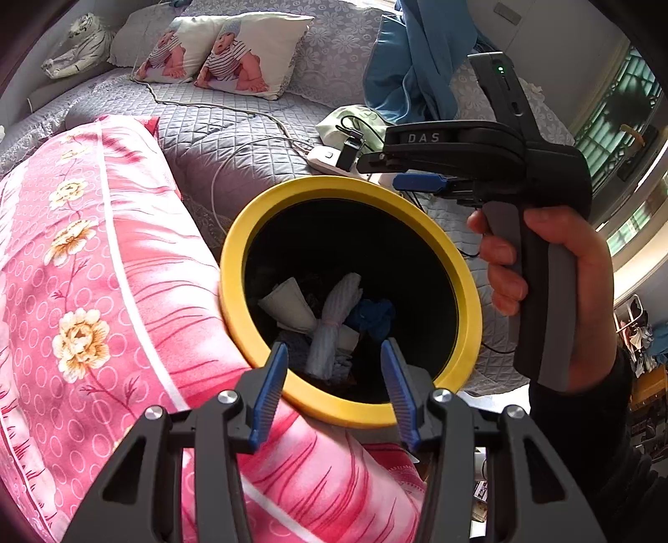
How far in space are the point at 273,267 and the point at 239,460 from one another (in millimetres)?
255

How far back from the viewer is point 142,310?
0.407 ft

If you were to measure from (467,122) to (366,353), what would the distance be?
35.1 cm

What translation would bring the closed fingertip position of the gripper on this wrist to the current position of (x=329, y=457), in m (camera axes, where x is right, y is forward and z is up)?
(-0.003, 0.002, -0.071)

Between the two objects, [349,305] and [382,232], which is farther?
[349,305]

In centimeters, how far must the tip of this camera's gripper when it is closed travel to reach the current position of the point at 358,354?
28.2

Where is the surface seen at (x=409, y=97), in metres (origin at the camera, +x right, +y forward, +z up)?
(0.207, 0.549, 0.517)

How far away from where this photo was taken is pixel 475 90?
58.0cm

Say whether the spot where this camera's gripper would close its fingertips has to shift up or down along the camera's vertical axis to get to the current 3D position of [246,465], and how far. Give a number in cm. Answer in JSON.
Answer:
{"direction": "down", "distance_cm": 5.9}

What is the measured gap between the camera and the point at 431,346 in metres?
0.285

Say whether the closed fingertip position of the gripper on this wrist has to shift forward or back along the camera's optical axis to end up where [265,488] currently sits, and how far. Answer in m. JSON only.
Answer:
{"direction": "back", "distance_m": 0.032}

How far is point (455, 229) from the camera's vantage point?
1.683 feet

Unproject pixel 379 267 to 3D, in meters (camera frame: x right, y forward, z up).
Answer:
(0.064, 0.362, 0.023)

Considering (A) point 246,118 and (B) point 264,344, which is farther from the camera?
(A) point 246,118

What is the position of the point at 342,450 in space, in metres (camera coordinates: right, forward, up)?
(0.006, 0.150, -0.114)

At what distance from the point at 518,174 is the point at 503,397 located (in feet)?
3.515

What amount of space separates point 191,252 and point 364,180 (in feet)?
1.166

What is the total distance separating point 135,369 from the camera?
0.103 metres

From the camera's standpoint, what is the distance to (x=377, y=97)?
60.9cm

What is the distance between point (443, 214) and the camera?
537mm

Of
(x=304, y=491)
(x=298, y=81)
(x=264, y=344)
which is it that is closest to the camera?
(x=304, y=491)

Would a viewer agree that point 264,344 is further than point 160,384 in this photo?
Yes

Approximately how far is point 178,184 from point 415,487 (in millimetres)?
672

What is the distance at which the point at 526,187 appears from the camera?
9.9cm

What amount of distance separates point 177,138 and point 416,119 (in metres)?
0.606

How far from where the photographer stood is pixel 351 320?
378mm

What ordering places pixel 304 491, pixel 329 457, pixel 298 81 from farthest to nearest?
pixel 298 81
pixel 329 457
pixel 304 491
